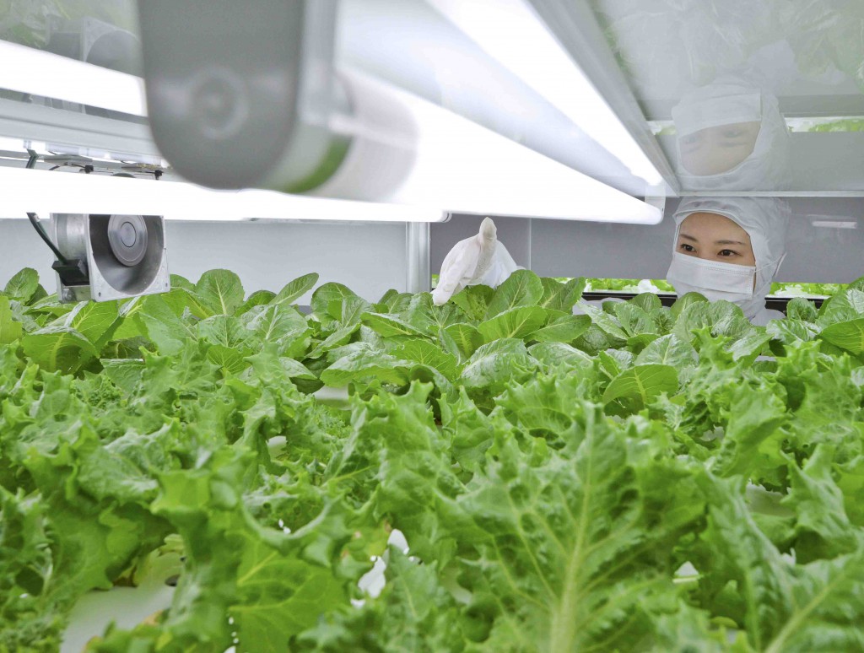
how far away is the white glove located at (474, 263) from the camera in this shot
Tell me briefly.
Roughly 1.58 meters from the viewpoint.
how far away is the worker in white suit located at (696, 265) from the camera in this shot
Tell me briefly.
Roughly 1.79 meters from the viewpoint.
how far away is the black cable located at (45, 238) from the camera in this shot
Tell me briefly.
Roughly 1.26 meters from the viewpoint.
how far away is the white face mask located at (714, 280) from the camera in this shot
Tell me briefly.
Roughly 1.78 meters from the viewpoint.
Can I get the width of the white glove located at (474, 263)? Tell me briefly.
0.09 meters
